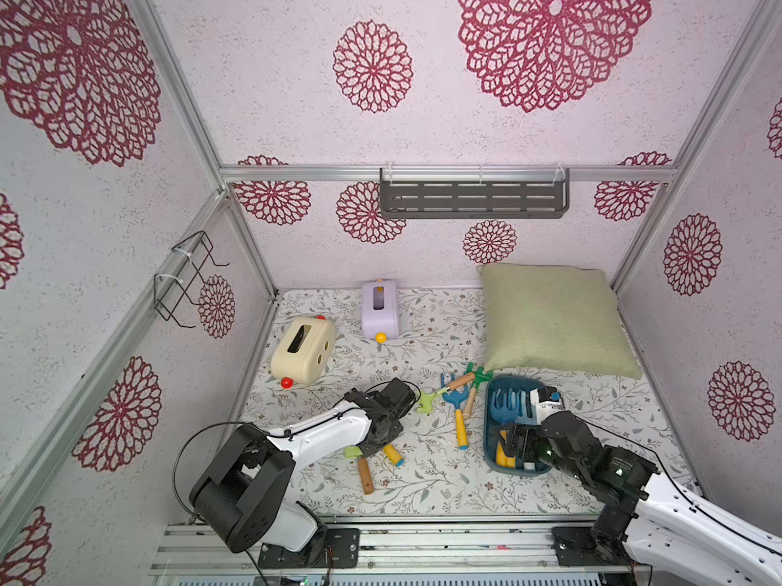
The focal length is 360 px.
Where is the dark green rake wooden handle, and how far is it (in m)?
(481, 376), 1.018 m
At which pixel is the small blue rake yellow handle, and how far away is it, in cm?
(458, 397), 98.2 cm
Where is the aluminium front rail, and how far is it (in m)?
(379, 548), 0.769 m
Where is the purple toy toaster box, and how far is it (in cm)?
(380, 315), 105.0 cm
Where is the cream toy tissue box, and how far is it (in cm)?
(303, 347), 96.5 cm
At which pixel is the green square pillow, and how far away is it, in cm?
(546, 318), 99.6 cm
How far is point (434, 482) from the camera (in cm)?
84.7
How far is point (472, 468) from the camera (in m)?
0.866
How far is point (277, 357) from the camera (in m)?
0.965
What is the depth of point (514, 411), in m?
0.931
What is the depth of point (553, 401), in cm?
70.6
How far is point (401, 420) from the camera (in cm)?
94.5
